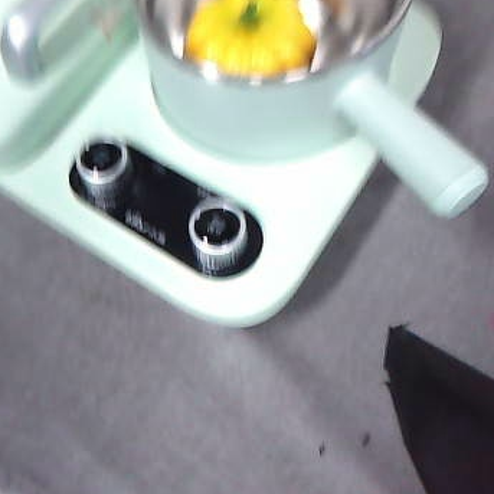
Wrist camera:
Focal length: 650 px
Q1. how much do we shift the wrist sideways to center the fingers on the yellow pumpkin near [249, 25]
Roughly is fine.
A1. Measured sideways from the fingers, the position of the yellow pumpkin near [249, 25] is 53 mm to the right.

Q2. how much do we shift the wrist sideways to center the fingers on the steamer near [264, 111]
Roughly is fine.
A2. Measured sideways from the fingers, the position of the steamer near [264, 111] is 55 mm to the right.

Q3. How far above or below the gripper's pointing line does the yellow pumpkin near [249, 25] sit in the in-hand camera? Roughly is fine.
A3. The TCP, moving up or down in the tool frame to center on the yellow pumpkin near [249, 25], needs to go 27 mm up.

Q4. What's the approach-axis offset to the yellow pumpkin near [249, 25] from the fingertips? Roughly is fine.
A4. The forward distance from the fingertips along the approach axis to the yellow pumpkin near [249, 25] is 289 mm.

